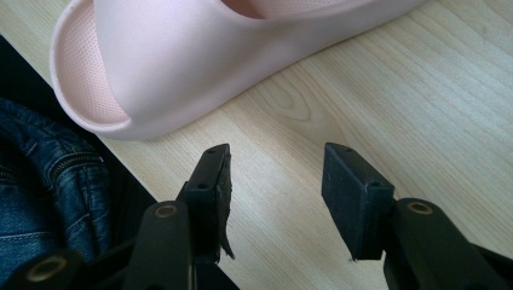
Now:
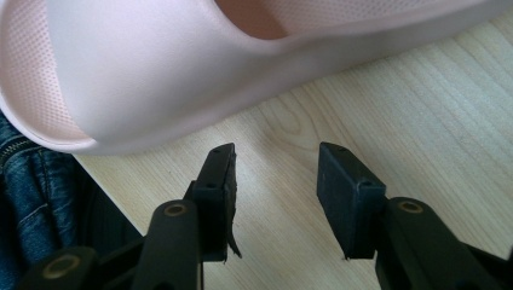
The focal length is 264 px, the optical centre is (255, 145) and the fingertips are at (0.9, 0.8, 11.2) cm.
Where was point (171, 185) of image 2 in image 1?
[189, 164]
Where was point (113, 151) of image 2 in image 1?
[143, 132]
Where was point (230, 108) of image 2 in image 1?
[233, 89]
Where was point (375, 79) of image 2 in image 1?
[350, 56]
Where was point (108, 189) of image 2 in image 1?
[138, 174]
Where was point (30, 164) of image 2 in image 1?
[77, 179]
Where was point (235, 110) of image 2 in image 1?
[237, 92]
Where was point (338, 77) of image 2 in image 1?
[318, 58]
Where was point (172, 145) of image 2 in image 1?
[188, 129]
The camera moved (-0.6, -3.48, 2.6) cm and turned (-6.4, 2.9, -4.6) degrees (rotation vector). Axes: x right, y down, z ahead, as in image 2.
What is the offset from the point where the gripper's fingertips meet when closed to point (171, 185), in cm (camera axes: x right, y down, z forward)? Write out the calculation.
In image 1: (189, 164)
Lens distortion: small
With the camera's turn undone = (189, 164) rotated by (6.4, -2.9, 4.6) degrees = (175, 129)
Parallax in y = 129 - 185 = -56 px
Pixels from centre = 129 - 145 = -16 px
Depth = (focal length * move down - pixels from centre * move ahead) / parallax = (264 * (-3.48) - (-16) * 2.6) / (-56) = (-918.72 - (-41.6)) / (-56) = -877.12 / (-56) = 15.7 cm
Right of the camera = (x - centre x) * depth / focal length = (171 - 255) * 15.7 / 264 = -5.0 cm
Down from the camera = (y - centre y) * depth / focal length = (185 - 145) * 15.7 / 264 = 2.4 cm
From the fingertips = (right, down, depth) - fingertips = (-5.0, 2.4, 15.7) - (0.9, 0.8, 11.2) = (-5.9, 1.6, 4.5) cm
Between the fingers? no
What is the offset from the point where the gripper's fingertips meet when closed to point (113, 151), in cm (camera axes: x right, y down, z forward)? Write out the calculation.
In image 1: (143, 132)
Lens distortion: small
With the camera's turn undone = (143, 132) rotated by (6.4, -2.9, 4.6) degrees = (128, 92)
Parallax in y = 92 - 151 = -59 px
Pixels from centre = 92 - 145 = -53 px
Depth = (focal length * move down - pixels from centre * move ahead) / parallax = (264 * (-3.48) - (-53) * 2.6) / (-59) = (-918.72 - (-137.8)) / (-59) = -780.92 / (-59) = 13.2 cm
Right of the camera = (x - centre x) * depth / focal length = (113 - 255) * 13.2 / 264 = -7.1 cm
Down from the camera = (y - centre y) * depth / focal length = (151 - 145) * 13.2 / 264 = 0.3 cm
From the fingertips = (right, down, depth) - fingertips = (-7.1, 0.3, 13.2) - (0.9, 0.8, 11.2) = (-8.0, -0.5, 2.0) cm
Between the fingers? no
